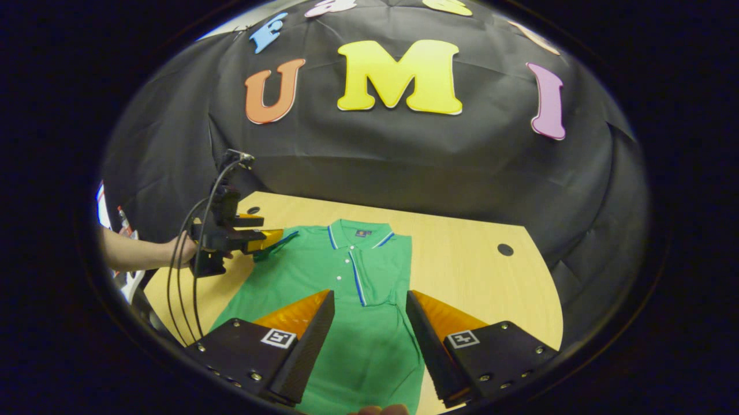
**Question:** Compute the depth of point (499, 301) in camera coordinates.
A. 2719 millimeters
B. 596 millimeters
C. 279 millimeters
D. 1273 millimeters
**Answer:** C

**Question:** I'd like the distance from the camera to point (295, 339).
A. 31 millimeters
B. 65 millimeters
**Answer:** B

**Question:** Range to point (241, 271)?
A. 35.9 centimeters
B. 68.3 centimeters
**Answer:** A

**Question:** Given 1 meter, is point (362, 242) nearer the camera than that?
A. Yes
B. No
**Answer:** A

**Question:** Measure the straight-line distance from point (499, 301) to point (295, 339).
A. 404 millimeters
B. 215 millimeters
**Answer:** A

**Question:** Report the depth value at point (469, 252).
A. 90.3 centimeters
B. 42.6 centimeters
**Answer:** B

